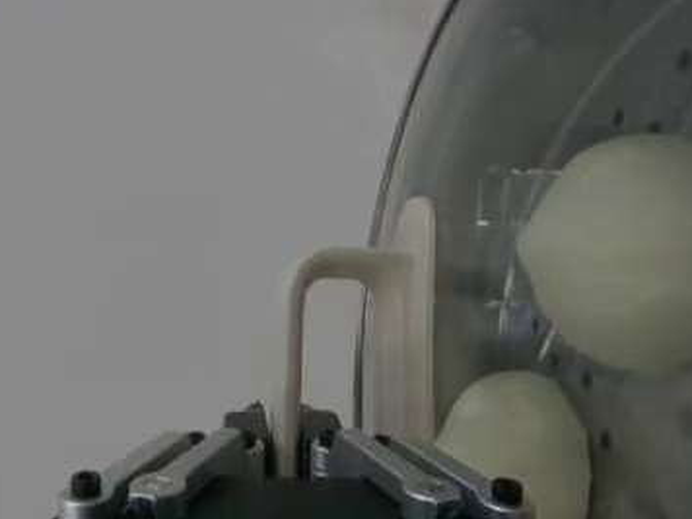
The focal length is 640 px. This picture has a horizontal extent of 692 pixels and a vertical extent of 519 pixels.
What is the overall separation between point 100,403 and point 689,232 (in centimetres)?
36.9

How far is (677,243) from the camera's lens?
0.653ft

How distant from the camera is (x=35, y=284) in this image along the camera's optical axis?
43.0cm

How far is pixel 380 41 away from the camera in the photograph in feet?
1.733

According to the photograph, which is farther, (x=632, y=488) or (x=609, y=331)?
(x=632, y=488)

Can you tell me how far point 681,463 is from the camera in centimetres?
22.7

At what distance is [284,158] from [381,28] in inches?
5.44

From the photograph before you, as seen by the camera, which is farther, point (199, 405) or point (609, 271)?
point (199, 405)

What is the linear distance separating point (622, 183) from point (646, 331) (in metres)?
0.045

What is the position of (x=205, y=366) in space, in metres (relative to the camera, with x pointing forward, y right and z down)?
(0.454, -0.103, 0.077)

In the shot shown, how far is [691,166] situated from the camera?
20.8cm

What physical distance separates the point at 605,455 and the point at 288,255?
278mm

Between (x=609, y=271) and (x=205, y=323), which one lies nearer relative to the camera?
(x=609, y=271)

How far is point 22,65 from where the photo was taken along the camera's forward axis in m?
0.457

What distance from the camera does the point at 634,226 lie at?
0.666 feet

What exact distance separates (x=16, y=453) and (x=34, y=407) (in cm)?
3.3

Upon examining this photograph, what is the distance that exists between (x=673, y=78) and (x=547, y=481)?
149 mm

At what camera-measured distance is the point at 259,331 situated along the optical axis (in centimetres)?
47.2

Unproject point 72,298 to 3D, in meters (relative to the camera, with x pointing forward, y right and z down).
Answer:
(0.436, -0.196, 0.028)

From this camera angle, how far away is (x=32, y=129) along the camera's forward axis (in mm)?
451

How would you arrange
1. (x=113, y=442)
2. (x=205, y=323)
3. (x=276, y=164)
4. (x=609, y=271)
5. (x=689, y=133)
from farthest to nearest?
(x=276, y=164), (x=205, y=323), (x=113, y=442), (x=689, y=133), (x=609, y=271)

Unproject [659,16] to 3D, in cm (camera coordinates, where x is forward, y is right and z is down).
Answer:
(23.5, 10.6, -8.3)

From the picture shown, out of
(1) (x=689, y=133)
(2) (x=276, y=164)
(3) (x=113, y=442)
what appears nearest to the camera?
(1) (x=689, y=133)
